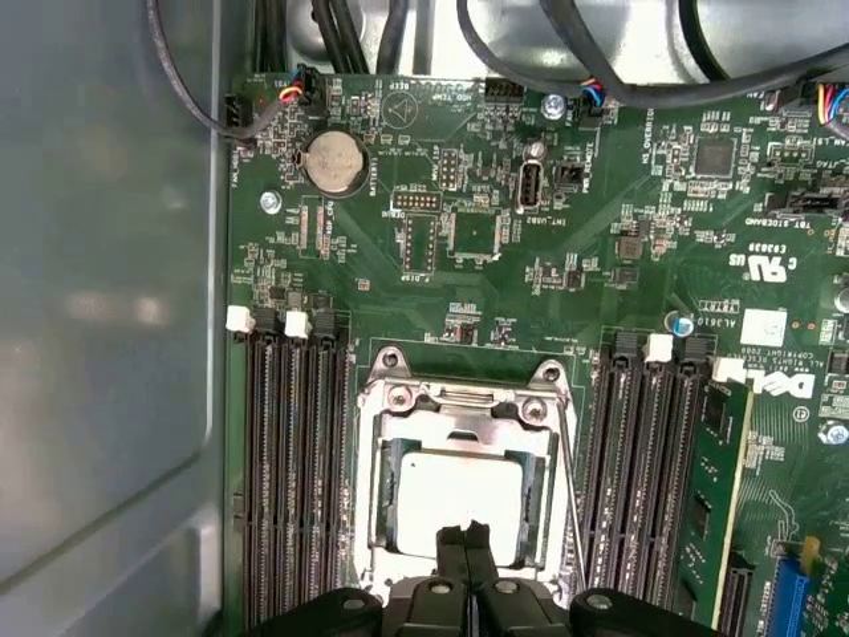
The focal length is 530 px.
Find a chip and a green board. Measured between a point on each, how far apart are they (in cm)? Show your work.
Chip: pixel (714, 153), depth: about 16.5 cm
Green board: pixel (429, 252), depth: about 18.1 cm
Difference in the image plane: about 9.5 cm
Depth difference = 18.1 - 16.5 = 1.6 cm
Straight-line distance = sqrt(difference in the image plane^2 + depth difference^2) = sqrt(9.5^2 + 1.6^2) = 9.6 cm
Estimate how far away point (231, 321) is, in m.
0.173
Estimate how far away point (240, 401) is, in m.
0.195
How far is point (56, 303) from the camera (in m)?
0.120
